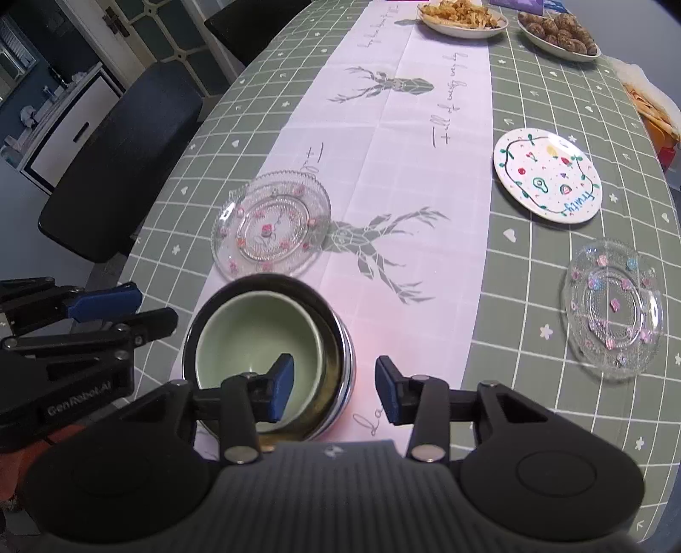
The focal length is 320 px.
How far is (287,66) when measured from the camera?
1.677ft

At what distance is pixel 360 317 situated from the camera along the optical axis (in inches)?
11.88

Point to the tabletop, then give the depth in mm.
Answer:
[532,264], 279 mm

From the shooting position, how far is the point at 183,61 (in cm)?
128.3

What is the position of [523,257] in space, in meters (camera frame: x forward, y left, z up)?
(0.284, -0.190, 0.031)

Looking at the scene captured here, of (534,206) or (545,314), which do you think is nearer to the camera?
(545,314)

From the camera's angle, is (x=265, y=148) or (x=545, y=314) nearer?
(x=545, y=314)

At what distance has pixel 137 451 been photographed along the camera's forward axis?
0.05 metres

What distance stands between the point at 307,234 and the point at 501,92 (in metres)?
0.37

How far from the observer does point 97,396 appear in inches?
3.67

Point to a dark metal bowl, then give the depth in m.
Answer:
(341, 340), 0.201 m

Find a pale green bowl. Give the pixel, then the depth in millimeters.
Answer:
(256, 328), 241 millimeters

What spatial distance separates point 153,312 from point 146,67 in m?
2.07

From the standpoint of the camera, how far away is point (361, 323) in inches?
11.79

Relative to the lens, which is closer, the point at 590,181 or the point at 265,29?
the point at 590,181

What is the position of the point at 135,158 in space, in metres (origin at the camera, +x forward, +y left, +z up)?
(0.490, 0.387, 0.249)

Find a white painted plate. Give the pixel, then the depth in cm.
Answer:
(549, 181), 29.9 cm

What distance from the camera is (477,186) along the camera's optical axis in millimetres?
324

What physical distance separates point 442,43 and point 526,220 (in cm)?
42.0

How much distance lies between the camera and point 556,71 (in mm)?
372

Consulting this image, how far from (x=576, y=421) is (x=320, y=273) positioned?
30.0 cm
